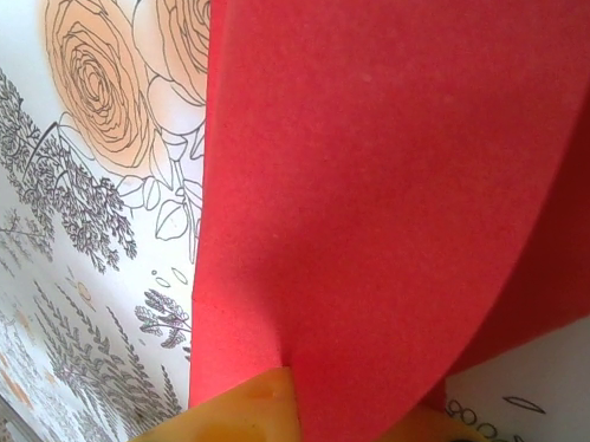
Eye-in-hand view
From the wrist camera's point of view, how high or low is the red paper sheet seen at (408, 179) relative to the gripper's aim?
Move 5.2 centimetres up.

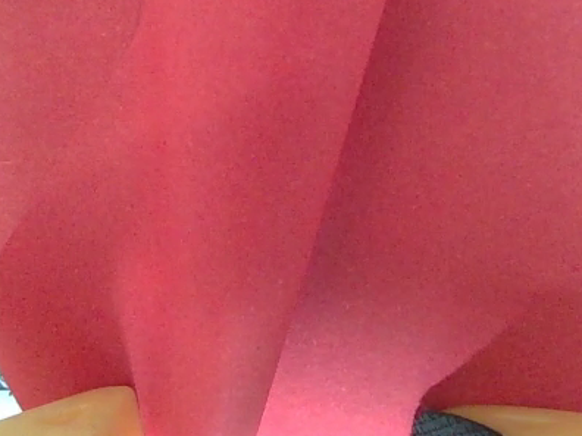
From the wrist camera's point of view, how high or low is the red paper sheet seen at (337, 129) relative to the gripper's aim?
Move 4.9 centimetres up.

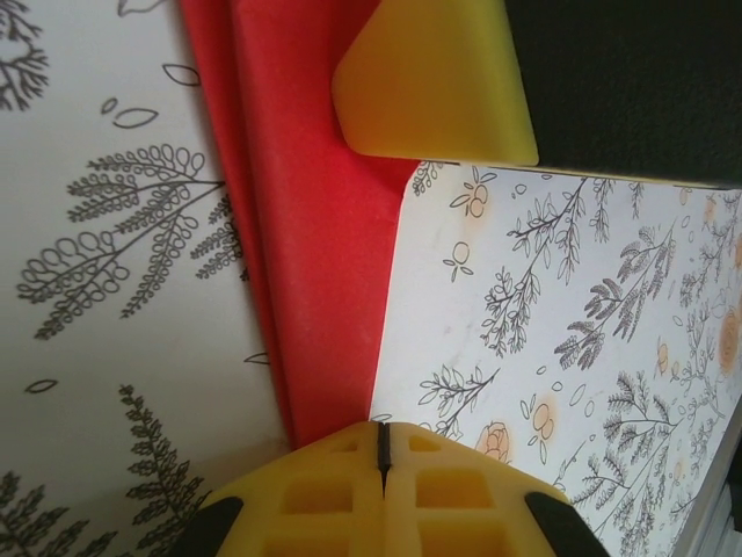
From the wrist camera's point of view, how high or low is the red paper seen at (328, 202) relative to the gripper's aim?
Move 4.8 centimetres up.

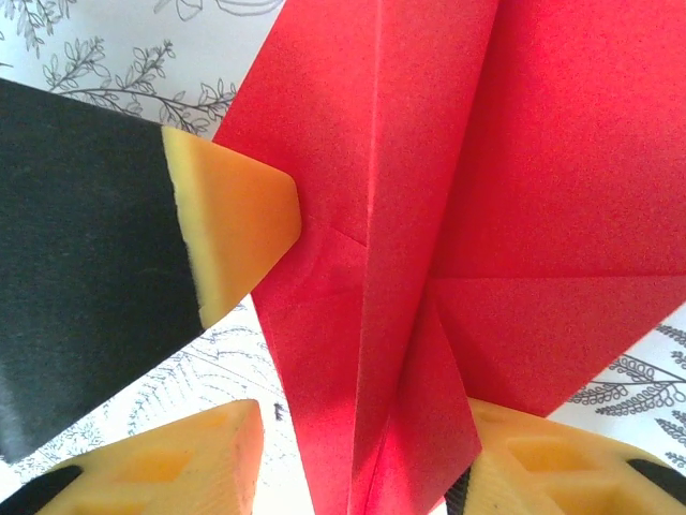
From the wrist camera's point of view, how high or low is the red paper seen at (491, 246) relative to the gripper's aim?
Move 3.5 centimetres up.

